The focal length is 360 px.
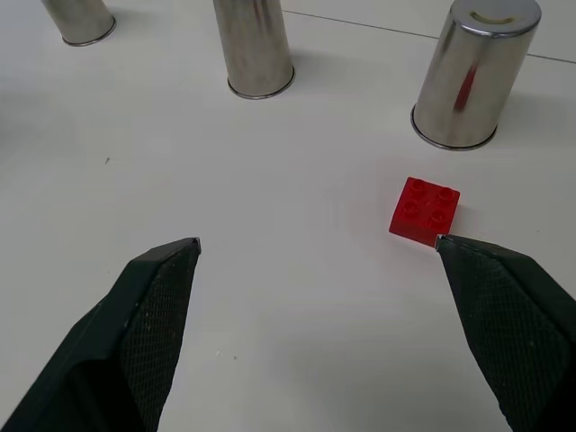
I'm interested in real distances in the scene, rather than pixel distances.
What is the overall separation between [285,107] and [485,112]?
0.14 metres

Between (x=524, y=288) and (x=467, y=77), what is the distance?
17.8cm

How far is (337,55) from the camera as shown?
0.31 meters

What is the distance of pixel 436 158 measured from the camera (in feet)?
0.79

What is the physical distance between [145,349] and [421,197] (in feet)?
0.59

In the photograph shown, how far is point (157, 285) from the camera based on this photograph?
7.1cm

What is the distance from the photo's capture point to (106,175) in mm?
260

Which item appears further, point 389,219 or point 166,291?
point 389,219

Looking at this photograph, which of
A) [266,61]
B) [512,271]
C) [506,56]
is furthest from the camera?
[266,61]

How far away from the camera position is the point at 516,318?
2.70 inches

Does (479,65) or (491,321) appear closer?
(491,321)

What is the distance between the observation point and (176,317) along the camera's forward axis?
8.1 cm

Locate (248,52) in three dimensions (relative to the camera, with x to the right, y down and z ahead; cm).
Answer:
(-2.5, -12.0, 26.0)

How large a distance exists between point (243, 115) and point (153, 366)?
240 millimetres

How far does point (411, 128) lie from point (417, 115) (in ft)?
0.04

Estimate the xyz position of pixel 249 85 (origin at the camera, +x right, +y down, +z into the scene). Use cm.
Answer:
(-2.7, -10.4, 28.2)

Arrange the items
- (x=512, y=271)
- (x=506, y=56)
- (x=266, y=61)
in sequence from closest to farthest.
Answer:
(x=512, y=271) < (x=506, y=56) < (x=266, y=61)

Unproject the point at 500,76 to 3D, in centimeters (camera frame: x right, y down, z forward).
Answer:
(12.5, -8.0, 20.3)

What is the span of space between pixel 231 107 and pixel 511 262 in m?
0.25

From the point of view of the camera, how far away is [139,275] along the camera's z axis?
0.07 meters

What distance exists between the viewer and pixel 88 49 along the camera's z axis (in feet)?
1.16

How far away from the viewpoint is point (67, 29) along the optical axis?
1.135ft
